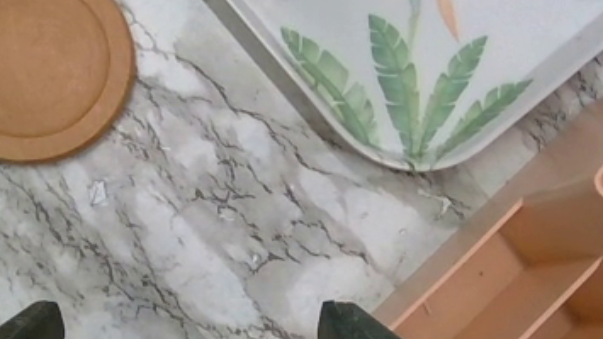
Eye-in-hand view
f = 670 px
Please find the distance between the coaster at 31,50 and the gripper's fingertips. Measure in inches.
7.2 inches

